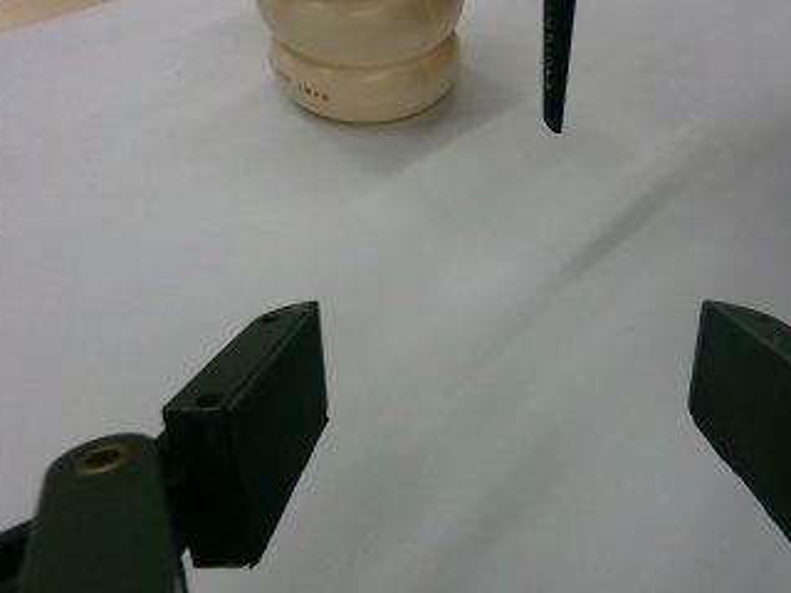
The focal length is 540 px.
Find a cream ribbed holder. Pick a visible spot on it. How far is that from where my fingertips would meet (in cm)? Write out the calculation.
Where the fingertips would meet: at (513, 332), depth ≈ 11.4 cm
Cream ribbed holder: at (364, 53), depth ≈ 24.9 cm
Ahead = object depth - fingertip depth = 24.9 - 11.4 = 13.5 cm
Right of the fingertips ≈ -5.7 cm
Down from the fingertips ≈ -12.1 cm
Straight-line distance = √(ahead² + right² + down²) = √(13.5² + (-5.7)² + (-12.1)²) = 19.0 cm
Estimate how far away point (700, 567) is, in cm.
16.9
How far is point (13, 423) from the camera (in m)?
0.181
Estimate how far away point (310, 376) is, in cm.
9.2
